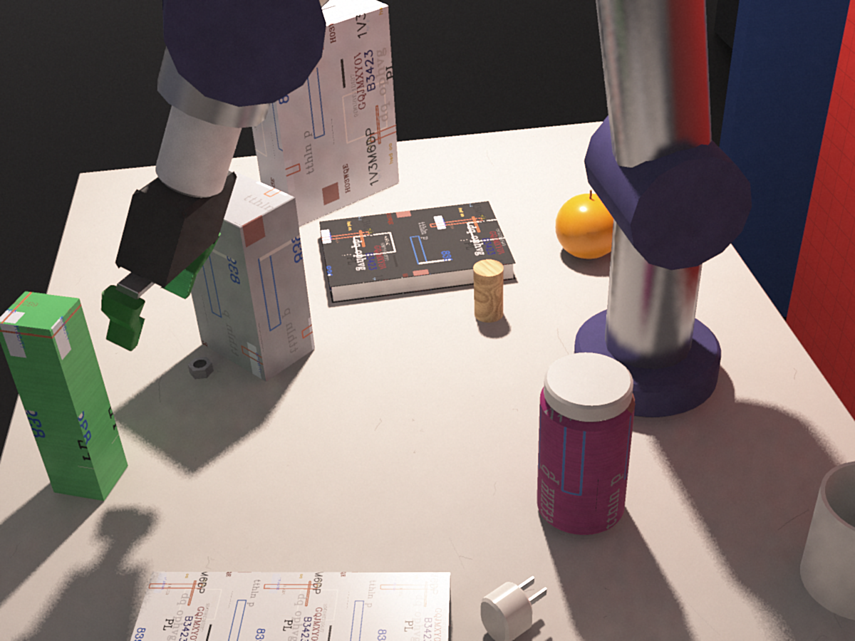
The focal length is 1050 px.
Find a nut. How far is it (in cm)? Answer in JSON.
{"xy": [200, 367], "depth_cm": 96.7}
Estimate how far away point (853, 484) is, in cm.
74.6
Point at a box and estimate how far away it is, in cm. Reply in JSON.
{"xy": [256, 283], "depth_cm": 90.4}
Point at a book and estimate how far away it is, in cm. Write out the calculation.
Location: (411, 251)
Endpoints: (325, 262), (504, 239)
Size in pixels = √((504 − 325)² + (262 − 239)²) = 180 px
Real size ≈ 19.0 cm
Distance from the camera = focal length × real size ÷ size in pixels = 1050 × 19.0 ÷ 180 = 110.8 cm
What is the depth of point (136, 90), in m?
3.752
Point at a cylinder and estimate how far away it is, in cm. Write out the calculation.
Location: (488, 290)
Endpoints: (488, 260), (488, 322)
Size in pixels = 322 − 260 = 62 px
Real size ≈ 6.1 cm
Distance from the camera = focal length × real size ÷ size in pixels = 1050 × 6.1 ÷ 62 = 103.3 cm
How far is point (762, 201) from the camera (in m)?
2.306
